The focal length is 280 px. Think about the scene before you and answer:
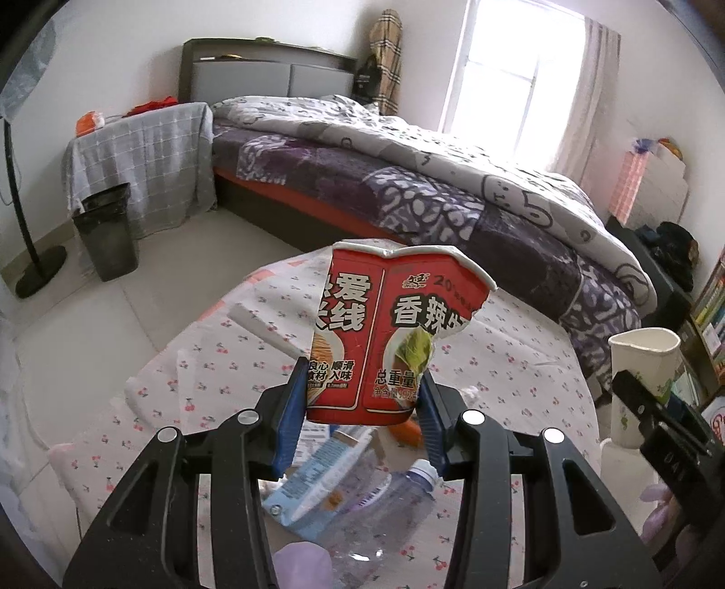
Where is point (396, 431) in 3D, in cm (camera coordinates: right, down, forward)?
(3.6, 14.2, 27.1)

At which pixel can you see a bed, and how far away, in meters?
[408,180], 0.661 meters

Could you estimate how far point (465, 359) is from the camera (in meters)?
0.367

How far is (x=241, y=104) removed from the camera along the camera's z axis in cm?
108.8

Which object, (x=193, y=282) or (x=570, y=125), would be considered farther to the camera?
(x=570, y=125)

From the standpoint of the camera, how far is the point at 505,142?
6.581 ft

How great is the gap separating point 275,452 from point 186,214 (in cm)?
128.9

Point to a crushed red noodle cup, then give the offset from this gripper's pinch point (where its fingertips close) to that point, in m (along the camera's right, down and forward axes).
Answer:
[389, 331], offset (0.011, -0.021, -0.022)

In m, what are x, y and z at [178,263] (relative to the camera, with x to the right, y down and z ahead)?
(-0.647, -0.118, 0.825)

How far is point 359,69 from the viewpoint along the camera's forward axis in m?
1.815

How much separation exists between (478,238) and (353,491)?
1.712ft

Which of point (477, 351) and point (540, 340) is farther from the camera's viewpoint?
point (540, 340)

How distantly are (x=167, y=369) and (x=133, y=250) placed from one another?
0.771 meters

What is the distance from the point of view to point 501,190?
2.018 ft

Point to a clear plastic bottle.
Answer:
(386, 504)

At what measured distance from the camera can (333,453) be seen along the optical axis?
0.678 feet

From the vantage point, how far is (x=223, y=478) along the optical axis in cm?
4.9

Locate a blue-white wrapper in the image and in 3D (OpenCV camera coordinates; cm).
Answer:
(312,475), at (-4.0, 14.1, 18.7)

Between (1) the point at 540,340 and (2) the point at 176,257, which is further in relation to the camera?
(2) the point at 176,257

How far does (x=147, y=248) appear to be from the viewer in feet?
2.804

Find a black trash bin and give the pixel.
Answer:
(106, 230)

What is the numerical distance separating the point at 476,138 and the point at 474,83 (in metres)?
0.573

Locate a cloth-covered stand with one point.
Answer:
(144, 154)
